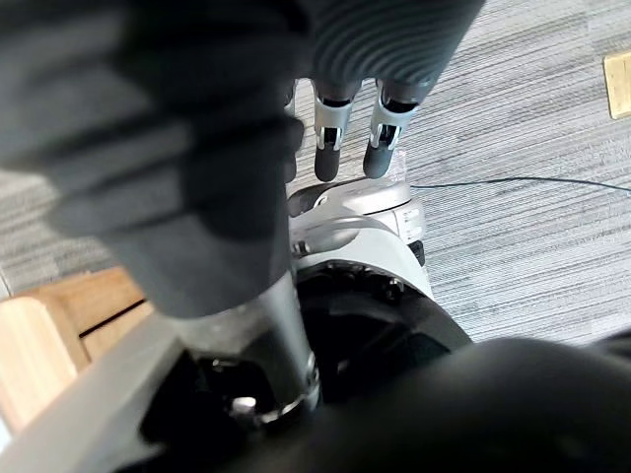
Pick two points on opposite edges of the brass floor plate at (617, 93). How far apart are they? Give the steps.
Actual span ≈ 12.3 cm
Edges: (617, 53), (617, 118)
Span in the image = 118 - 53 = 65 px
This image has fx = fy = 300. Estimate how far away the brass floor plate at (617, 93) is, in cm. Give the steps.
Depth = focal length * actual span / span in the image = 300 * 12.3 / 65 = 56.8 cm
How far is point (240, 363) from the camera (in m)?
0.072
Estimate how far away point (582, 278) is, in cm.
66.0
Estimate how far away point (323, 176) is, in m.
0.211
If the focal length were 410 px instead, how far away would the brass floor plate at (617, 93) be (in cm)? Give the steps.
Depth = focal length * actual span / span in the image = 410 * 12.3 / 65 = 77.6 cm
